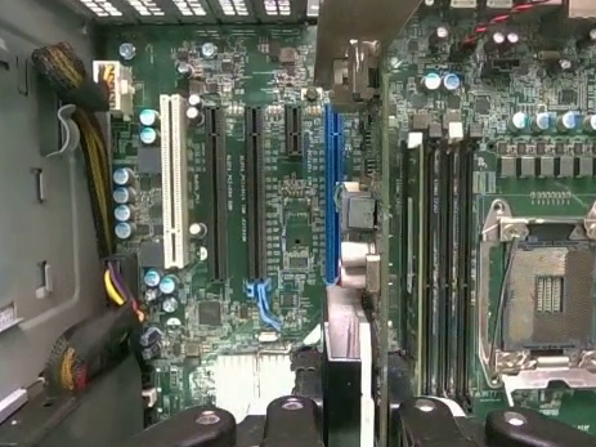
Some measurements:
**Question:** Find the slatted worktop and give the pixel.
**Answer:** Not in view

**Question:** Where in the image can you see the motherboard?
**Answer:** (256, 213)

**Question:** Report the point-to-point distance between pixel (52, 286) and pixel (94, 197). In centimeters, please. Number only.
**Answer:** 5.6

